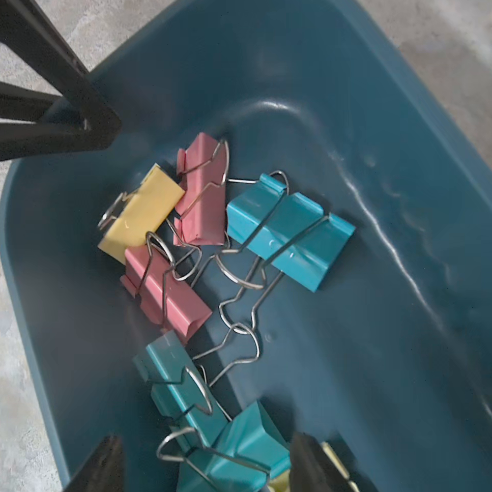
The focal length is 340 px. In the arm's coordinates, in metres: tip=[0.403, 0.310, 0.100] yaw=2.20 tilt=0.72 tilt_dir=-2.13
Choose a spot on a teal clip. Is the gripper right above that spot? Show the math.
Teal clip: pixel (229, 463)
Spot straight below the gripper: (254, 400)
Offset right in the picture ≈ -0.010 m
Offset up in the picture ≈ -0.025 m
Picture right, in the arm's axes = (cos(yaw), sin(yaw)) = (cos(2.20), sin(2.20)) = (-0.589, 0.808)
Picture up, in the arm's axes = (-sin(yaw), cos(yaw)) = (-0.808, -0.589)
Move = offset right × picture right + offset up × picture up = -0.010 × (-0.589, 0.808) + (-0.025) × (-0.808, -0.589) = (0.026, 0.007) m
Target = tip + move = (0.403, 0.310) + (0.026, 0.007) = (0.429, 0.317) m
Length of the move = √(0.026² + 0.007²) = 0.027 m
Lined up (within 0.02 m)? 0.027 ≥ 0.02, so no
